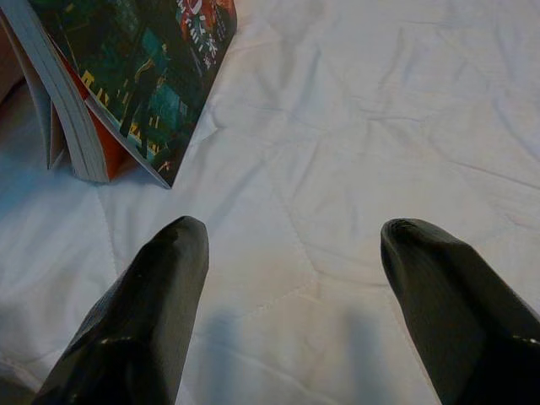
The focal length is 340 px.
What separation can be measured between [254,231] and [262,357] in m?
0.06

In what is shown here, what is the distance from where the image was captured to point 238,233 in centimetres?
18.7

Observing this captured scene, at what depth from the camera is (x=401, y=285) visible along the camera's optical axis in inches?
3.66

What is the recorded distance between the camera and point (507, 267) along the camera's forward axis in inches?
6.91

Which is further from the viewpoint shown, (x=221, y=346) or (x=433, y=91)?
(x=433, y=91)

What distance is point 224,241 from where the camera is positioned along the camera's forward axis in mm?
184

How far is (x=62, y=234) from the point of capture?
19.2cm

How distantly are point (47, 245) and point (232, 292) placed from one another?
10.8 centimetres

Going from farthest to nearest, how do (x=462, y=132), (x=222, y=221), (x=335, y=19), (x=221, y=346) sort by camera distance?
(x=335, y=19)
(x=462, y=132)
(x=222, y=221)
(x=221, y=346)

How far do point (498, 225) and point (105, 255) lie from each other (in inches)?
8.67

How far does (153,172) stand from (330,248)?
0.11m

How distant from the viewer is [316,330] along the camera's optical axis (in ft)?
0.52

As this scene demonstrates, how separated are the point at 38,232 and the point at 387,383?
199mm

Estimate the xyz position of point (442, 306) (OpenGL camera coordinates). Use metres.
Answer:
(0.036, -0.023, -0.071)

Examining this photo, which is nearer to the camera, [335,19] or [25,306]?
[25,306]

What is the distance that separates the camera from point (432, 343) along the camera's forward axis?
77 mm

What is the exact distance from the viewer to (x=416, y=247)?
8.2 cm

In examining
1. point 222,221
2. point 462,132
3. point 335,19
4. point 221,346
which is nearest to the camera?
point 221,346

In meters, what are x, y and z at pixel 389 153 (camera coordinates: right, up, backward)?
(0.078, 0.029, -0.221)

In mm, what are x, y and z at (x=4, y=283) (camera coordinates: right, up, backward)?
(-139, -44, -177)

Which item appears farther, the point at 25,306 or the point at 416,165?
the point at 416,165

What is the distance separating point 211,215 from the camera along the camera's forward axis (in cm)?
19.3

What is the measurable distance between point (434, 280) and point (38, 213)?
0.21 m
